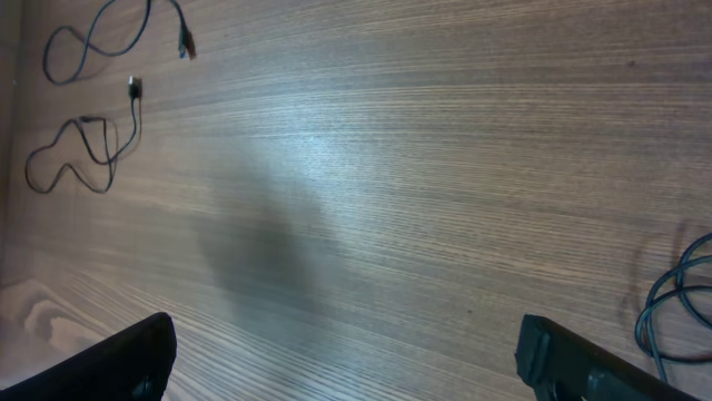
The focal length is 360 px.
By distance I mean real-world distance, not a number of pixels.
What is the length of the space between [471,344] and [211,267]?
31.0 cm

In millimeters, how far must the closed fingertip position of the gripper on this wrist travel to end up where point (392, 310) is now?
251

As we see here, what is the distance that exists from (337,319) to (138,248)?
1.087 feet

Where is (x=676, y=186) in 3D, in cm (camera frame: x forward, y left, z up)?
(24.2, -22.0, 0.9)

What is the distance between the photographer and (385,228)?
0.34m

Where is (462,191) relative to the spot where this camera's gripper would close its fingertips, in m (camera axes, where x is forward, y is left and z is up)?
(0.212, -0.094, 0.042)

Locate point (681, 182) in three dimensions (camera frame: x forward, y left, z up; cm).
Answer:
(24.1, -22.2, 1.2)

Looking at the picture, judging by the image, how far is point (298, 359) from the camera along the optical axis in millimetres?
380

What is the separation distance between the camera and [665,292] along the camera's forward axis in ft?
0.80

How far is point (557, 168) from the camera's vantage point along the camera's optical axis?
0.28 meters

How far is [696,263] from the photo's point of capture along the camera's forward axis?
0.765ft

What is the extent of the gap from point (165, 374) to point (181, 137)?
44.2cm

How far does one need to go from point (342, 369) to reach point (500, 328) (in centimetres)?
15.9

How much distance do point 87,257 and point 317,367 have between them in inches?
17.59

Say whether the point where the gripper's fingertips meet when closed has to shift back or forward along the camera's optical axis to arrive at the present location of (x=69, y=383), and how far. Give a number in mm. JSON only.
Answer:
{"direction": "back", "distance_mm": 35}

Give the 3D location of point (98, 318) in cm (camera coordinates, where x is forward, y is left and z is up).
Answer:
(55.5, 39.4, -18.3)

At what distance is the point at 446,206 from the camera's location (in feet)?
1.03

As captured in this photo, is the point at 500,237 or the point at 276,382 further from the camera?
the point at 276,382

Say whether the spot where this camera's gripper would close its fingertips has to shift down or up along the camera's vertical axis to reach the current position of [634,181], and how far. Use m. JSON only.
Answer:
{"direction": "up", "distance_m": 0.048}

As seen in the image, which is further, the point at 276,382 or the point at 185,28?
the point at 185,28

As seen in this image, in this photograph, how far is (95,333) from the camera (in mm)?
558

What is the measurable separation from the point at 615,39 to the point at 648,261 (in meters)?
0.16

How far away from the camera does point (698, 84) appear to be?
9.38 inches

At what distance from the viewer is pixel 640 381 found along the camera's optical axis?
0.06 metres

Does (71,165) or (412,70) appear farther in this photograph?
(71,165)

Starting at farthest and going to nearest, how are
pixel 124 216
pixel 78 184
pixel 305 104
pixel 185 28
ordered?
1. pixel 78 184
2. pixel 124 216
3. pixel 185 28
4. pixel 305 104

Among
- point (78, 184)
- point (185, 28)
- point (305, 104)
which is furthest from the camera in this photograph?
point (78, 184)
